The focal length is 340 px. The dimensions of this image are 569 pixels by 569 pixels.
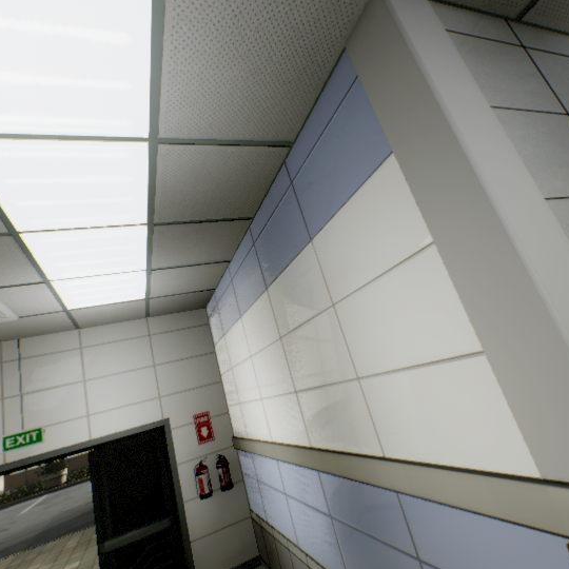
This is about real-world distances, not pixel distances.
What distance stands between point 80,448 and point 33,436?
2.07 feet

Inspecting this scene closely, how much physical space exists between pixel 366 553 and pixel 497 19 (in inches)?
137

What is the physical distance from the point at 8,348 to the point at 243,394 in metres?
3.45

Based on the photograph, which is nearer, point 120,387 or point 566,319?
point 566,319

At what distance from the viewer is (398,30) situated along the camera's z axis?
60.1 inches

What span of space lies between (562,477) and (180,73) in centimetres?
232

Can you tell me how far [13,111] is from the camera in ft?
5.23

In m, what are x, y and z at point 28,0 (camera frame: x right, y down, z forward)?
(-0.98, -1.08, 1.23)

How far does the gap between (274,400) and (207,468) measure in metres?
2.21

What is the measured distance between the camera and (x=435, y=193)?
1.48m

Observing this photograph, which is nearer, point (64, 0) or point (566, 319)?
point (566, 319)

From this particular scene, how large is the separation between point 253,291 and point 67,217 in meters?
1.87

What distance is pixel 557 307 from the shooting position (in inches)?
46.2

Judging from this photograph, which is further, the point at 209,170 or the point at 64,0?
the point at 209,170

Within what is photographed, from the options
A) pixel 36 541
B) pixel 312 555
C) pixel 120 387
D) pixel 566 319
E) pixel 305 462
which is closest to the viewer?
pixel 566 319

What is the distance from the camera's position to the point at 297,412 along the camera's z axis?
3084mm

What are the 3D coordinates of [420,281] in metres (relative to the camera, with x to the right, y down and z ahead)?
(0.64, -0.01, 1.65)

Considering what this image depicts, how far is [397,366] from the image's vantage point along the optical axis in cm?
186

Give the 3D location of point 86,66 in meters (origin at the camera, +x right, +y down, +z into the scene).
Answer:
(-0.92, -1.01, 1.52)

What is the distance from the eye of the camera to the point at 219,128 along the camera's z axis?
2111 mm

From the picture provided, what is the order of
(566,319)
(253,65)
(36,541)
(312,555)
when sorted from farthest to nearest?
(36,541), (312,555), (253,65), (566,319)

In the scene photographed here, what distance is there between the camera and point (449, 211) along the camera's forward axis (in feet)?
4.70

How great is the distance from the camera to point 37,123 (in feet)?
5.56
